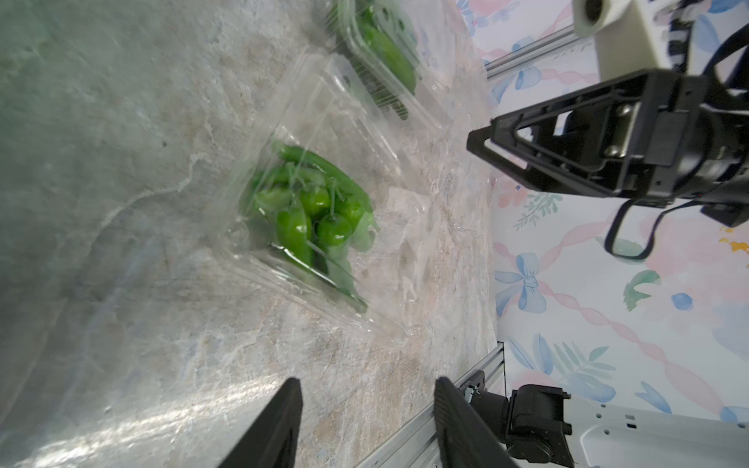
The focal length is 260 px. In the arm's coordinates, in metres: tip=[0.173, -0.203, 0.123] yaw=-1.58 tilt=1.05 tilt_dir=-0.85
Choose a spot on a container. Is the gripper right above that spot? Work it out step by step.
Container: pixel (357, 281)
Going straight down, the gripper lands at: (231, 344)
Gap right in the picture ≈ 0.114 m
Gap up in the picture ≈ 0.034 m
Picture right, in the arm's axes = (cos(yaw), sin(yaw)) = (cos(-1.58), sin(-1.58)) = (-0.009, -1.000)
Picture up, in the arm's axes = (-sin(yaw), cos(yaw)) = (1.000, -0.009)
Move = gap right × picture right + gap up × picture up = 0.114 × (-0.009, -1.000) + 0.034 × (1.000, -0.009) = (0.033, -0.114) m
Target = tip + move = (0.173, -0.203) + (0.033, -0.114) = (0.206, -0.317) m
Distance to move = √(0.033² + (-0.114)²) = 0.119 m
Lined up (within 0.02 m)? 0.119 ≥ 0.02, so no
